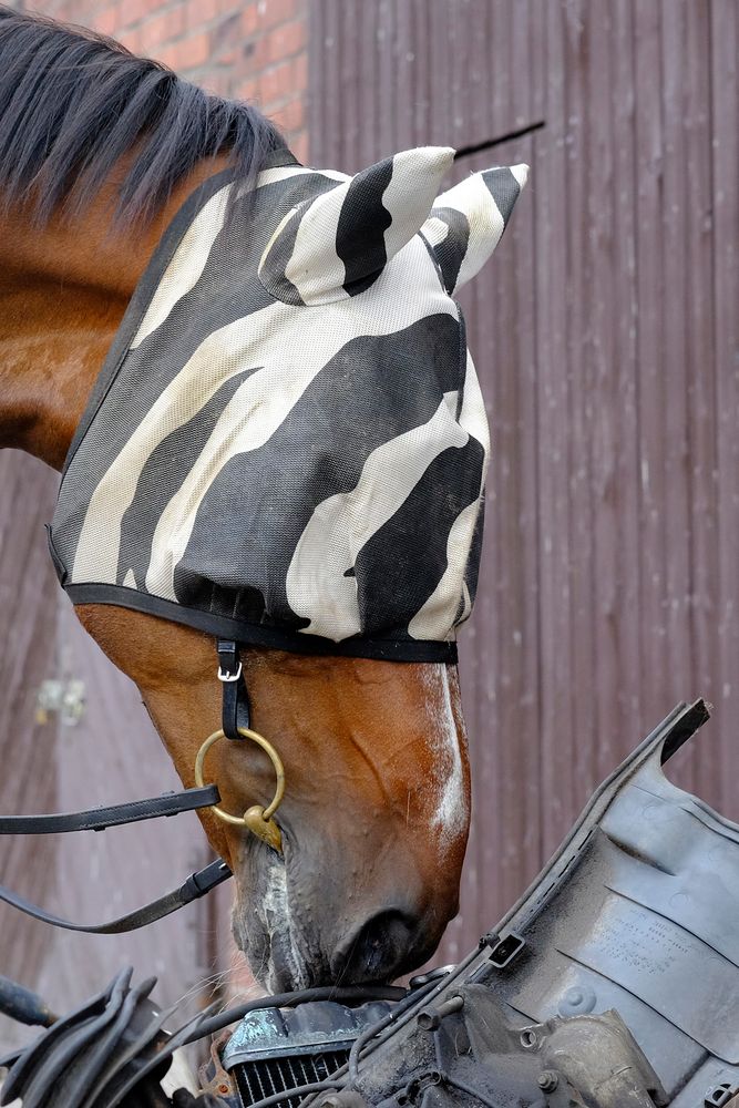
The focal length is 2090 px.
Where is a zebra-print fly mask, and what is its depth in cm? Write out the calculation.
Location: (294, 413)
Edges: (209, 631), (404, 152)
Span in pixels = sqrt((404 - 209)**2 + (631 - 152)**2) = 517 px
Real span ~ 38.1 cm
Depth = focal length * real span / span in pixels = 2090 * 38.1 / 517 = 154.0 cm
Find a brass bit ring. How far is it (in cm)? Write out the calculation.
Location: (256, 811)
Edges: (222, 730), (280, 853)
Span in pixels = sqrt((280 - 222)**2 + (853 - 730)**2) = 136 px
Real span ~ 10.1 cm
Depth = focal length * real span / span in pixels = 2090 * 10.1 / 136 = 155.2 cm
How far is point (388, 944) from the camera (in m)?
1.538
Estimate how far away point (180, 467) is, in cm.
154.2
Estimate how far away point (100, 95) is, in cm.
166.3
